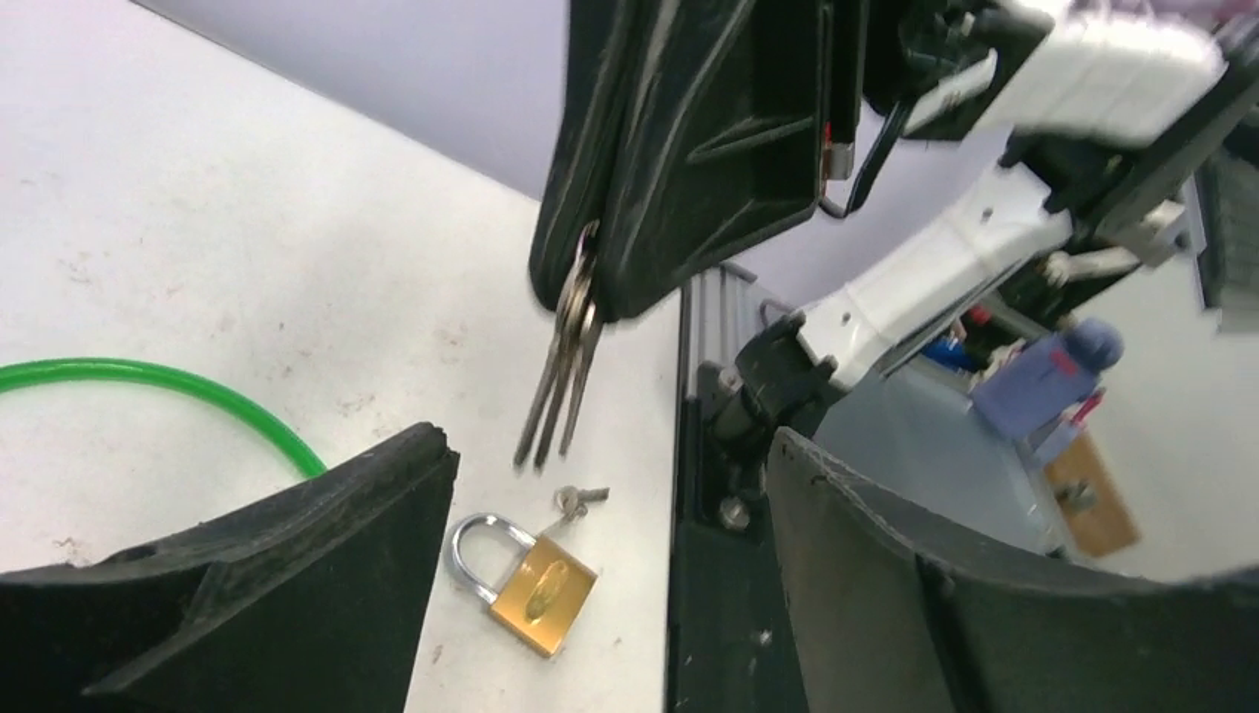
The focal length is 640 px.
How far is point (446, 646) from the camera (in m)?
0.390
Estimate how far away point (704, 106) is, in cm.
13.2
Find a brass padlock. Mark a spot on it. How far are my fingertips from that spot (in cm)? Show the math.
Where the fingertips would meet: pixel (603, 437), depth ~ 14.9 cm
Brass padlock: pixel (535, 608), depth ~ 41.9 cm
Ahead = object depth - fingertip depth = 41.9 - 14.9 = 27.0 cm
Right of the fingertips ~ -5.4 cm
Down from the fingertips ~ 14.2 cm
Total distance = sqrt(ahead**2 + right**2 + down**2) = sqrt(27.0**2 + (-5.4)**2 + 14.2**2) = 31.0 cm
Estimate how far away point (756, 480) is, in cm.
59.7
